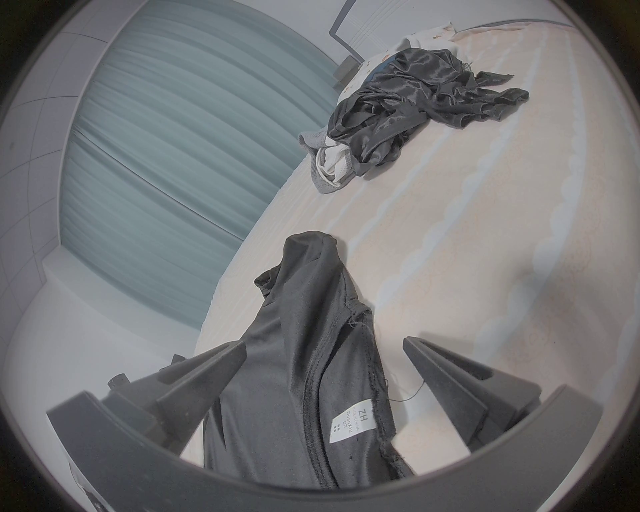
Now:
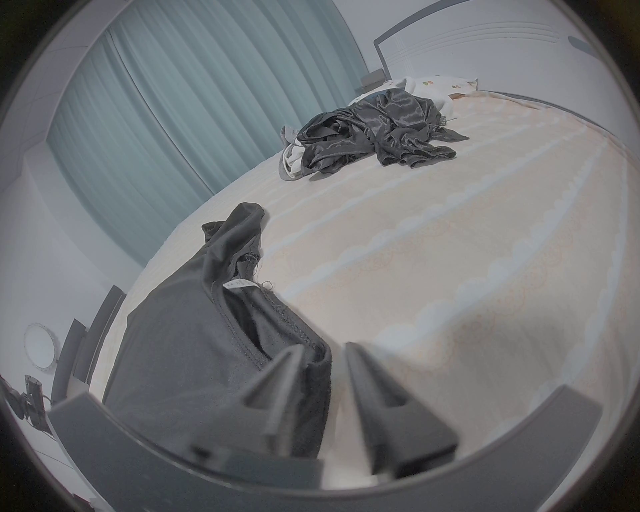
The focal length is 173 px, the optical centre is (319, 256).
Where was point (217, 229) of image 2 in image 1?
[275, 279]
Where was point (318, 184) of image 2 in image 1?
[385, 179]
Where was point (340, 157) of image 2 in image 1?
[394, 139]
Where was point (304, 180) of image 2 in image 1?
[357, 182]
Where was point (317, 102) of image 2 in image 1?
[305, 115]
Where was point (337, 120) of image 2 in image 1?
[365, 101]
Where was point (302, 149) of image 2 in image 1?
[341, 147]
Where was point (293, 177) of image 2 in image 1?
[338, 185]
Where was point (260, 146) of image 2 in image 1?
[270, 179]
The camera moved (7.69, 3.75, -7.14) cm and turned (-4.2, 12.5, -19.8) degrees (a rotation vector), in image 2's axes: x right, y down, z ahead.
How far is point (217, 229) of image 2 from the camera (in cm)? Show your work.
In image 1: (275, 279)
Lens distortion: too large to triangulate
Depth: about 31.7 cm
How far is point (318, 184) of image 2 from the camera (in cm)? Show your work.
In image 1: (385, 179)
Lens distortion: too large to triangulate
Depth: about 29.0 cm
